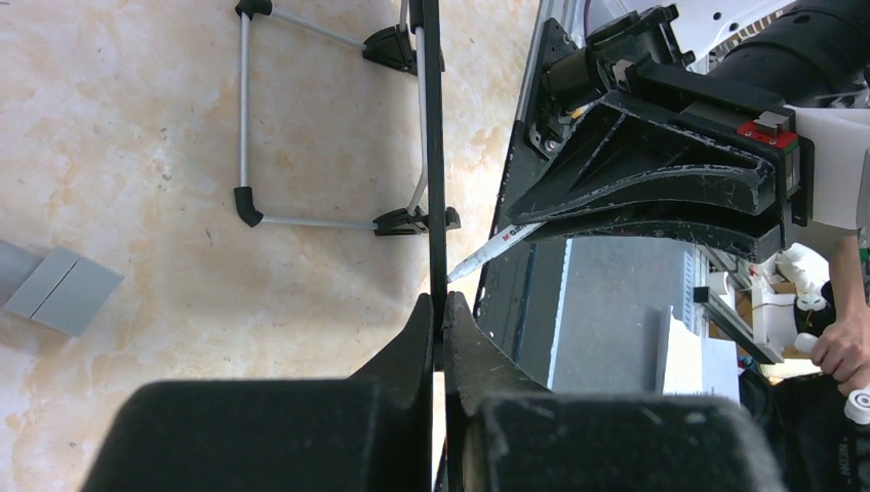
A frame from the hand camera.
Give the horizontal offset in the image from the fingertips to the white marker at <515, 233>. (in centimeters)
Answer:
From here, 4.0 cm to the right.
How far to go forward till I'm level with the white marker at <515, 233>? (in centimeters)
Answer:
The white marker at <515, 233> is 8.3 cm ahead.
